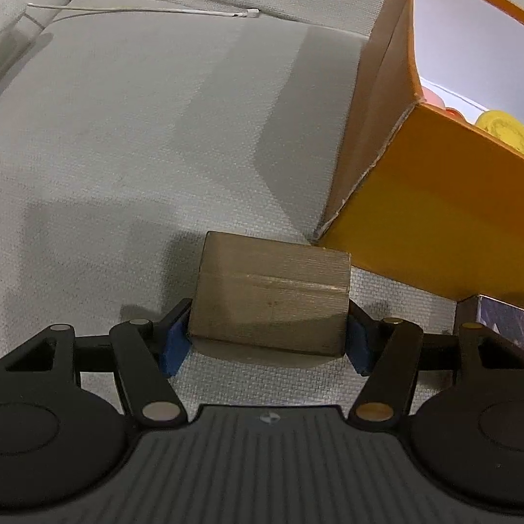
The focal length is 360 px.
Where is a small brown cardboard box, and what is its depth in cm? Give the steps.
Location: (273, 298)
Edges: (196, 287), (348, 309)
Size in the image = √((348 - 196)² + (309 - 287)²) = 154 px
Physical size ≈ 5.4 cm
Distance = focal length · physical size / size in the image = 360 · 5.4 / 154 = 12.6 cm
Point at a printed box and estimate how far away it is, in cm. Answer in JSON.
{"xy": [511, 327], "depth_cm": 18.0}
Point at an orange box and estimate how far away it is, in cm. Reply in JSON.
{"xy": [461, 225], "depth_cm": 14.5}
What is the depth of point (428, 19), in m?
0.253
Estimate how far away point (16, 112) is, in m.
0.235
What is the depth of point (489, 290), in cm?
18.3
